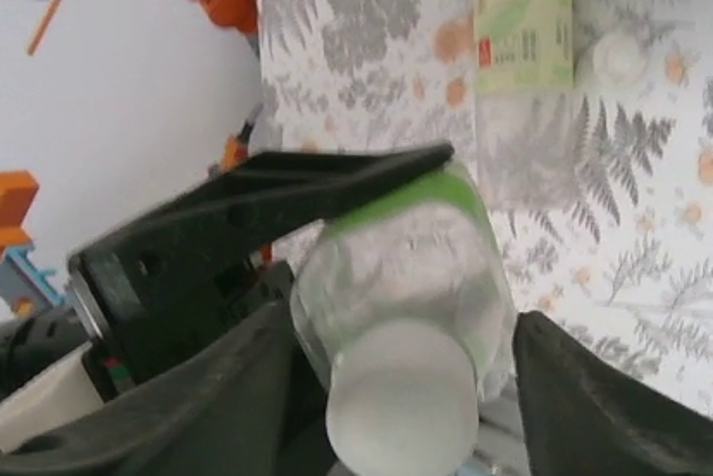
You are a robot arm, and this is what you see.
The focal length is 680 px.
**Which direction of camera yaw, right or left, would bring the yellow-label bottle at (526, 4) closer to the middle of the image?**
right

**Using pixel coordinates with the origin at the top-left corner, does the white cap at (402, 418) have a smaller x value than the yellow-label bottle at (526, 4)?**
yes

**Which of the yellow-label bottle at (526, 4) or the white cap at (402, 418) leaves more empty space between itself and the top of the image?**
the white cap

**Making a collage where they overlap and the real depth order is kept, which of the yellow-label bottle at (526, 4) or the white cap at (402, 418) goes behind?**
the yellow-label bottle

